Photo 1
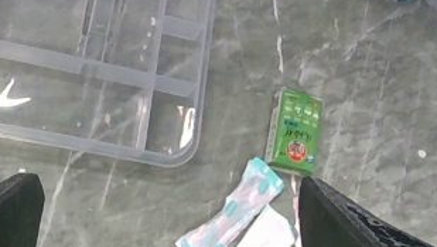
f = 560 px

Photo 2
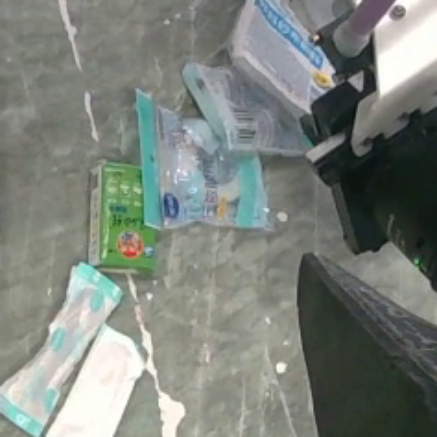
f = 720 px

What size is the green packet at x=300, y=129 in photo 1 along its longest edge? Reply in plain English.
Maybe 60mm.

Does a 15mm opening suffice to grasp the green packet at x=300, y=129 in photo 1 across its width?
no

